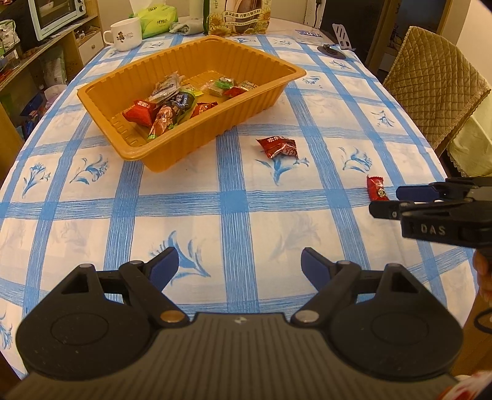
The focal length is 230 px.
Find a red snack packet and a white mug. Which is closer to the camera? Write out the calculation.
Red snack packet: pixel (278, 147), depth ~ 26.6 cm
White mug: pixel (124, 33), depth ~ 42.8 cm
Comparison: 26.6 < 42.8
Answer: red snack packet
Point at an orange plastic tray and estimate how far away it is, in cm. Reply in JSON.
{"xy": [184, 144], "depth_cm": 23.8}
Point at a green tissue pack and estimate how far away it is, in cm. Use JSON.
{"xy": [156, 18], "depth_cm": 50.2}
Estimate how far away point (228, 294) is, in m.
0.185
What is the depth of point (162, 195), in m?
0.236
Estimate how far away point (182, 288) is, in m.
0.185
